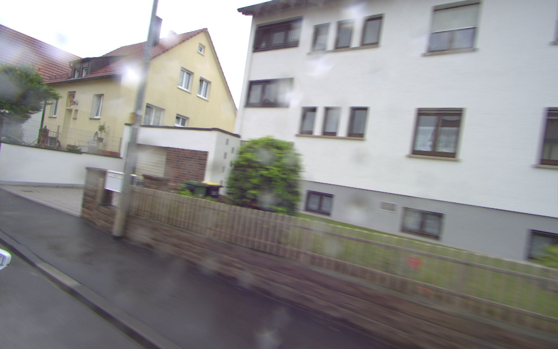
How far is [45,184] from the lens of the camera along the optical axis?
35.7ft

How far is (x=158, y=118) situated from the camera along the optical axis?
57.4 ft

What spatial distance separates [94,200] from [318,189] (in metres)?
5.99

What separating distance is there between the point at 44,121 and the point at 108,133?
29.1 feet

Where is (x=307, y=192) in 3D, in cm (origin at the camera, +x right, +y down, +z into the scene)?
(88, 31, 930)

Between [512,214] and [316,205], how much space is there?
4972 millimetres

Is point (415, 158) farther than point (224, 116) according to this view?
No

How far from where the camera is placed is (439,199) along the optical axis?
23.9 feet

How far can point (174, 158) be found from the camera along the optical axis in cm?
1140

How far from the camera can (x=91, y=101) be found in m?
16.2

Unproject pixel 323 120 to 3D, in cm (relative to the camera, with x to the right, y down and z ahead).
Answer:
(140, -192, 930)

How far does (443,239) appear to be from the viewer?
7.18 m

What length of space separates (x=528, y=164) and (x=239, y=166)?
654 cm

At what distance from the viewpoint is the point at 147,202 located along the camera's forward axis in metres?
5.19

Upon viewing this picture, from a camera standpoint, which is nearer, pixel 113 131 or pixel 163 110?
pixel 113 131

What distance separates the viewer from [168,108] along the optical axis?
56.1 feet

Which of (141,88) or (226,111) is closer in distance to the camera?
(141,88)

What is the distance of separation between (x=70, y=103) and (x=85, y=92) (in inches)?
88.8

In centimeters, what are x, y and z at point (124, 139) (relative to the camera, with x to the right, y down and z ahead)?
(-718, -191, 1321)

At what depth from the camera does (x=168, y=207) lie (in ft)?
15.9

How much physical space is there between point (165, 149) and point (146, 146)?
1.36 m

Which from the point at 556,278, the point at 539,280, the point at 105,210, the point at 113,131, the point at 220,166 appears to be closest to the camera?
the point at 556,278

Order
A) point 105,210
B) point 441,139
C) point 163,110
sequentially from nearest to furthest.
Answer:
1. point 105,210
2. point 441,139
3. point 163,110
